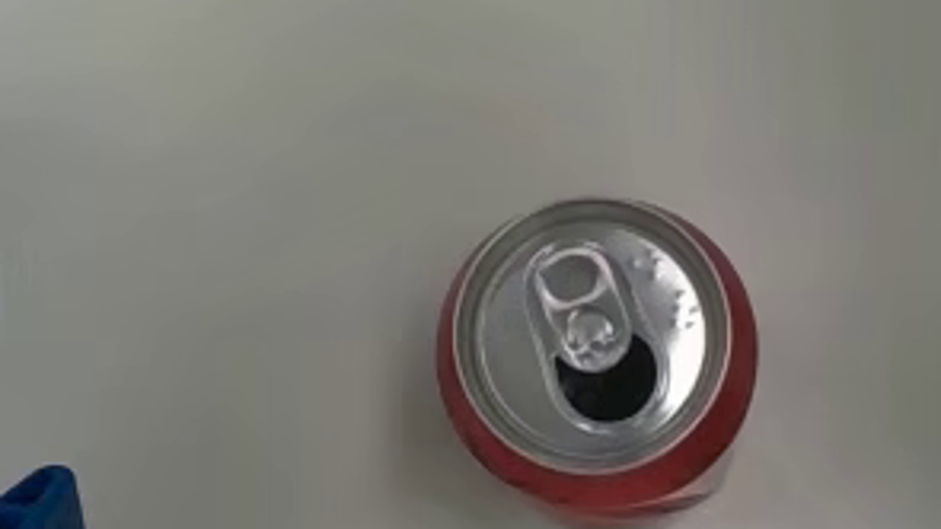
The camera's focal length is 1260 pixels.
The can at (601, 368) has a depth from the camera of twenty-four centimetres.
The can at (601, 368) is roughly six centimetres across.
